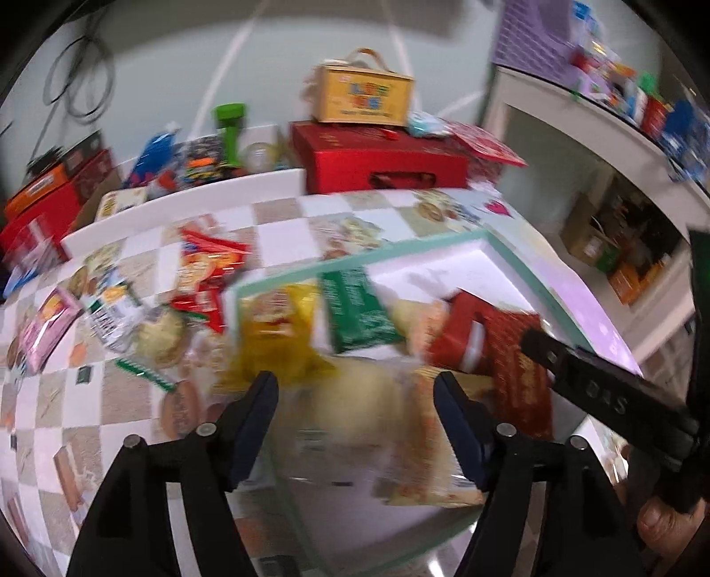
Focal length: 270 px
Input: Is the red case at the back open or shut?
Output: The red case is shut.
Input: Depth to the point at (159, 333), please.
Output: ~182 mm.
Input: Which has more distance from the camera: point (240, 226) or the point at (430, 448)?
Output: Point (240, 226).
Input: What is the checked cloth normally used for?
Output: Covering a table
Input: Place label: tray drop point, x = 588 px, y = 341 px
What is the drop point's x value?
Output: 588 px
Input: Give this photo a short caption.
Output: Robot gripper over a tray of packets
Input: Range to the green packet at (355, 306)?
Output: ~212 mm.
Input: Which is closest to the camera between the red packet at (208, 266) and the yellow bag at (277, 337)?
Output: The yellow bag.
